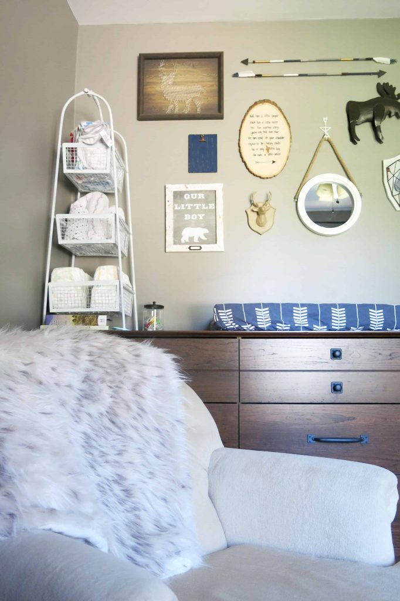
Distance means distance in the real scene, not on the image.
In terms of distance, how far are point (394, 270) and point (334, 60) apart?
133 cm

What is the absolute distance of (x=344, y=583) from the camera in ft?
2.77

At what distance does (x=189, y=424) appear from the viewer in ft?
4.17

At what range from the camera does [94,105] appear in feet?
9.64

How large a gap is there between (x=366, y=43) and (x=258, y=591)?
309 centimetres

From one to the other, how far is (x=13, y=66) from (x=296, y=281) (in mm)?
1791

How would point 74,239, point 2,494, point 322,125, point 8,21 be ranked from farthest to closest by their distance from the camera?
1. point 322,125
2. point 74,239
3. point 8,21
4. point 2,494

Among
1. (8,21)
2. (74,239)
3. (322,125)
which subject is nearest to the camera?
(8,21)

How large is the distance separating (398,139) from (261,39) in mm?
1042

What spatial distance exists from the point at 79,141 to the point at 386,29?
2016 millimetres

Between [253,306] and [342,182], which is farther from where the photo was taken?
[342,182]

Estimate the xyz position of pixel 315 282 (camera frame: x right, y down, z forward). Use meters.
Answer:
(0.67, -0.10, 2.77)

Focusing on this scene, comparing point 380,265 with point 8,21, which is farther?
point 380,265

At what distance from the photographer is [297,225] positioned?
281 centimetres

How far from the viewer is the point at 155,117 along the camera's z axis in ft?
9.46

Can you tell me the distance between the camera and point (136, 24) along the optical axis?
2.98 m

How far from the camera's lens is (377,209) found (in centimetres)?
280

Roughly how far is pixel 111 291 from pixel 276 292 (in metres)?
0.99

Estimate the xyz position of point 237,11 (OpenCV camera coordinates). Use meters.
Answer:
(0.23, -1.74, 2.87)

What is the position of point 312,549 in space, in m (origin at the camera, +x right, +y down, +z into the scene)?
(0.24, 0.53, 1.02)

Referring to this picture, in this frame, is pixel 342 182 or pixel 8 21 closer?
pixel 8 21

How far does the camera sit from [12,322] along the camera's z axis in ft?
7.02

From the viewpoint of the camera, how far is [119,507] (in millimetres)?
851
